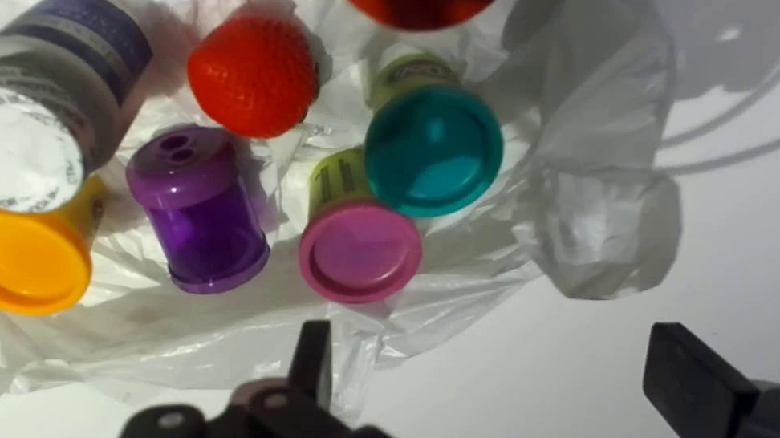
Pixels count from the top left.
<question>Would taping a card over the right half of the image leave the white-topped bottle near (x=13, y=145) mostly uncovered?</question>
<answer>Yes</answer>
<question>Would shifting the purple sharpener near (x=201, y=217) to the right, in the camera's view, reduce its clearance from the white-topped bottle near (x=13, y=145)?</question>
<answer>No</answer>
